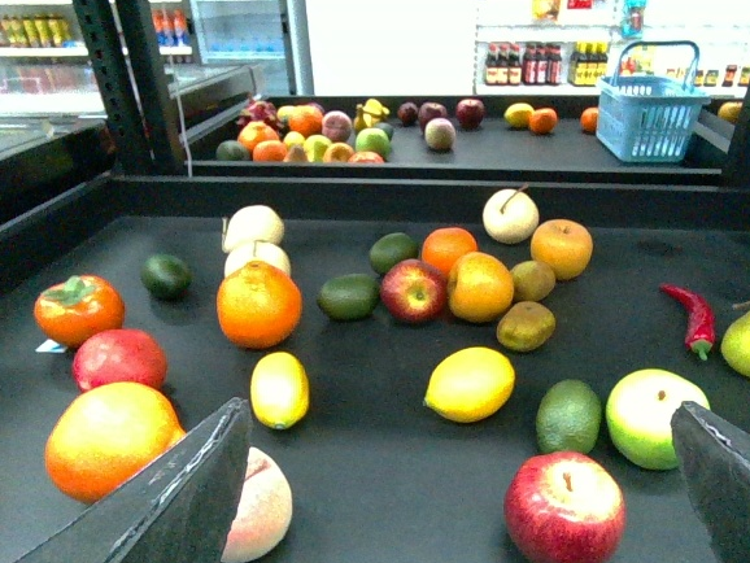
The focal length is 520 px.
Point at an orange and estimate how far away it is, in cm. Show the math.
Position in the image: (257, 297)
Opposite edges: (222, 329), (294, 282)
Span in pixels = √((294 − 222)² + (329 − 282)²) = 86 px
Physical span ≈ 9.8 cm
Distance = focal length × physical span ÷ span in pixels = 520 × 9.8 ÷ 86 = 59.3 cm
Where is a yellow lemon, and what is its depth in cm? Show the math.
Position in the image: (471, 384)
Opposite edges: (448, 418), (493, 350)
Span in pixels = √((493 − 448)² + (418 − 350)²) = 82 px
Physical span ≈ 8.5 cm
Distance = focal length × physical span ÷ span in pixels = 520 × 8.5 ÷ 82 = 53.9 cm
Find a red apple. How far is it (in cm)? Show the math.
Position in the image: (563, 501)
Opposite edges: (523, 554), (605, 471)
Span in pixels = √((605 − 523)² + (554 − 471)²) = 117 px
Physical span ≈ 8.3 cm
Distance = focal length × physical span ÷ span in pixels = 520 × 8.3 ÷ 117 = 36.9 cm
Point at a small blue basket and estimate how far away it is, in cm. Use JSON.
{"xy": [653, 134], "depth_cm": 119.4}
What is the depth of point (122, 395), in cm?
42.5
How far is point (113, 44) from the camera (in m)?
0.902
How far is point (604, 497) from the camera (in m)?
0.354
